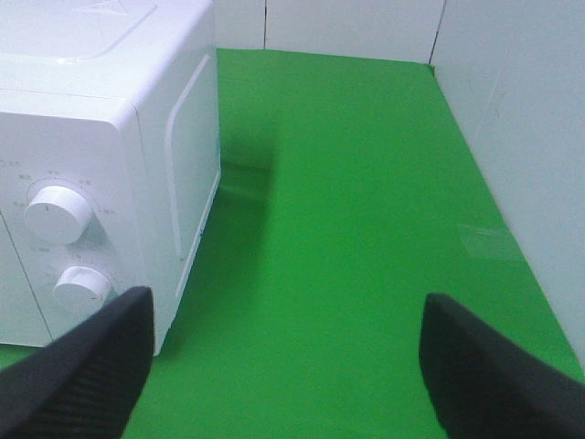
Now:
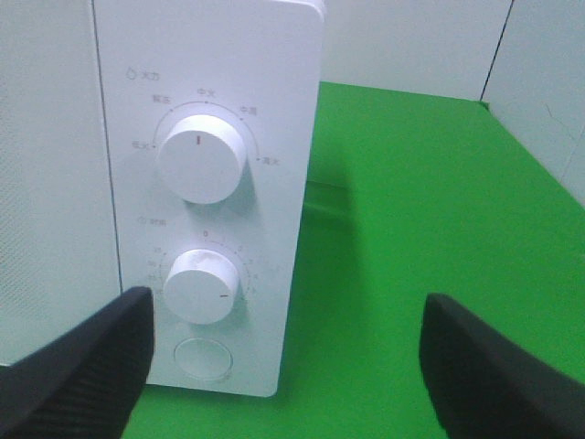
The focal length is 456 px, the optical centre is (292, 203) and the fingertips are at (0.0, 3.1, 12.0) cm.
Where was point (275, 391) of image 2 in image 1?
[162, 350]
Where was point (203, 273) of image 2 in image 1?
[75, 285]
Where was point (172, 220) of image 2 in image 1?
[53, 248]
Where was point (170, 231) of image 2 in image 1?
[54, 255]
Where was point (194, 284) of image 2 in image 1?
[71, 292]
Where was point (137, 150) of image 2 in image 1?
[18, 207]
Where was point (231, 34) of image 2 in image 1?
[59, 138]
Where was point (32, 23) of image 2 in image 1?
out of view
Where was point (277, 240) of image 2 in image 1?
[129, 259]
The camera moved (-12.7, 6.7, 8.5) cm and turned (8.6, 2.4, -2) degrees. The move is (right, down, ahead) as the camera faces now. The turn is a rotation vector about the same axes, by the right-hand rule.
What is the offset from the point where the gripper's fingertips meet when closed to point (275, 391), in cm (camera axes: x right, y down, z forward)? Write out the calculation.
Same point in image 1: (162, 350)
Lens distortion: small
Without the rotation = (162, 350) rotated by (-8.6, -2.4, 2) degrees = (125, 427)
Disparity in x = 125 − 275 = -150 px
Pixels from centre = 125 − 292 = -167 px
Depth = (focal length × move right − pixels from centre × move ahead) ÷ disparity = (456 × (-12.7) − (-167) × 8.5) ÷ (-150) = (-5791.2 − (-1419.5)) ÷ (-150) = -4371.7 ÷ (-150) = 29.1 cm
Right of the camera = (x − centre x) × depth ÷ focal length = (275 − 292) × 29.1 ÷ 456 = -1.1 cm
Down from the camera = (y − centre y) × depth ÷ focal length = (391 − 203) × 29.1 ÷ 456 = 12.0 cm
From the fingertips = (right, down, depth) − fingertips = (-1.1, 12.0, 29.1) − (0.0, 3.1, 12.0) = (-1.1, 8.9, 17.1) cm
Between the fingers? no
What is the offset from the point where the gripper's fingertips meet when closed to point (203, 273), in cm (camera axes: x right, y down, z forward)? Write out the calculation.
Same point in image 1: (75, 285)
Lens distortion: small
Without the rotation = (75, 285) rotated by (-8.6, -2.4, 2) degrees = (38, 352)
Disparity in x = 38 − 203 = -165 px
Pixels from centre = 38 − 292 = -254 px
Depth = (focal length × move right − pixels from centre × move ahead) ÷ disparity = (456 × (-12.7) − (-254) × 8.5) ÷ (-165) = (-5791.2 − (-2159)) ÷ (-165) = -3632.2 ÷ (-165) = 22.0 cm
Right of the camera = (x − centre x) × depth ÷ focal length = (203 − 292) × 22.0 ÷ 456 = -4.3 cm
Down from the camera = (y − centre y) × depth ÷ focal length = (273 − 203) × 22.0 ÷ 456 = 3.4 cm
From the fingertips = (right, down, depth) − fingertips = (-4.3, 3.4, 22.0) − (0.0, 3.1, 12.0) = (-4.3, 0.3, 10.0) cm
Between the fingers? no
